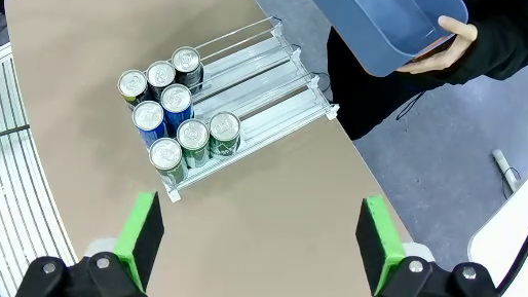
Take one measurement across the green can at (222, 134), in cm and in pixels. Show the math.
Real size ≈ 4.8 cm
Edges: (210, 134), (239, 134)
Size in pixels = 239 - 210 = 29 px
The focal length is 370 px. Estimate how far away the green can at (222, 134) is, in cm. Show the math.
Distance from the camera = focal length × real size / size in pixels = 370 × 4.8 / 29 = 61.2 cm
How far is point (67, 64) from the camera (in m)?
0.762
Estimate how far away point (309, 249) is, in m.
0.655
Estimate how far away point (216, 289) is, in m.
0.611
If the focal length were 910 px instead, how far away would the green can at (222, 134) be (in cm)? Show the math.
Distance from the camera = focal length × real size / size in pixels = 910 × 4.8 / 29 = 150.6 cm
